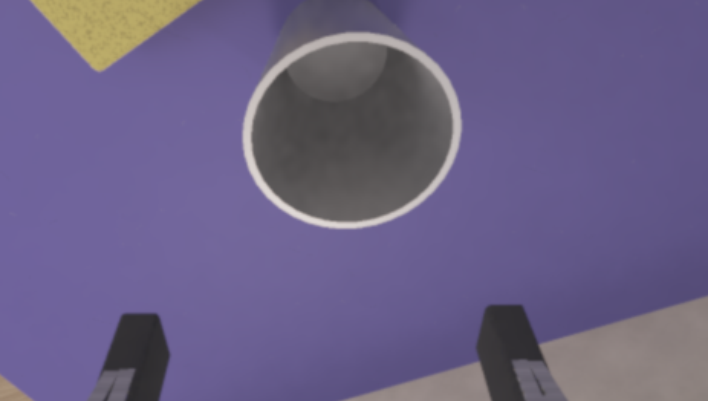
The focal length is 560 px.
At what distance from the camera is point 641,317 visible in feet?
2.282

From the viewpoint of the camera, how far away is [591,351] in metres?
0.683

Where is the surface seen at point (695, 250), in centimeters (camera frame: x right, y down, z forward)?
(24.8, 3.8, 42.2)

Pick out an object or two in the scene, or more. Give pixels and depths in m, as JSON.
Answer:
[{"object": "cup", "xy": [349, 117], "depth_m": 0.310}]

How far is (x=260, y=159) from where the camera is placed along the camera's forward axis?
23.7 cm

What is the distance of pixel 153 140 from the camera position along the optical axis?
1.075 ft

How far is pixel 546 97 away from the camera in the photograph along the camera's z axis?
0.338m

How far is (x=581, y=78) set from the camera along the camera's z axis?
33.4cm

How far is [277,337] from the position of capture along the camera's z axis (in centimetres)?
43.5

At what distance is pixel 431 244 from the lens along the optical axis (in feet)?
1.294
